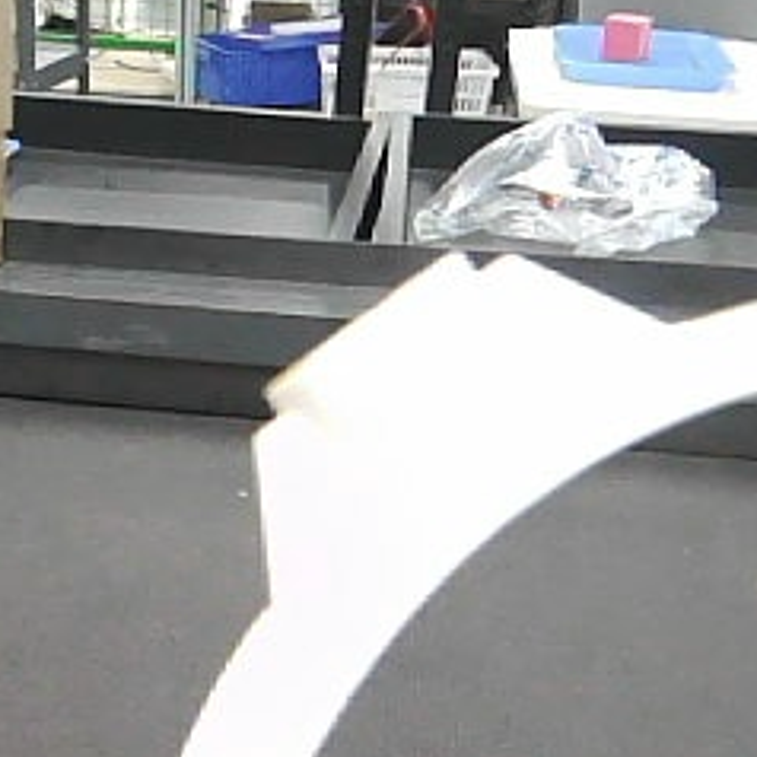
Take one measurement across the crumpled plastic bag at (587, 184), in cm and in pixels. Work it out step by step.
True span ≈ 28.1 cm
Edges: (453, 174), (716, 194)
Span in pixels = √((716 − 453)² + (194 − 174)²) = 264 px
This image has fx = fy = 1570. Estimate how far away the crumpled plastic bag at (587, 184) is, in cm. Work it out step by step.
Depth = focal length × true span / span in pixels = 1570 × 28.1 / 264 = 167.1 cm
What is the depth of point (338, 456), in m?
0.123
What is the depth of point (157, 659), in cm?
81.4
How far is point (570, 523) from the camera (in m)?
0.958
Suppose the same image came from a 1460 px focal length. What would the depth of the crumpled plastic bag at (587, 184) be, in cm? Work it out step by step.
Depth = focal length × true span / span in pixels = 1460 × 28.1 / 264 = 155.4 cm
